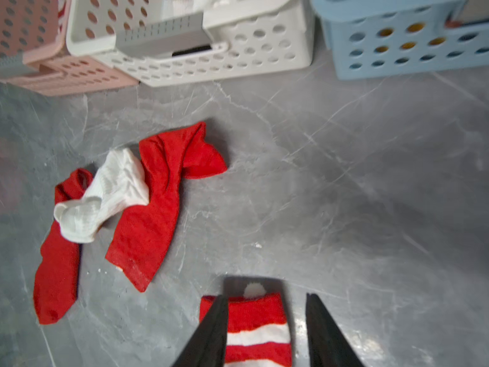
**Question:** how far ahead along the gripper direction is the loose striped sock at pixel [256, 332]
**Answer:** about 4.3 centimetres

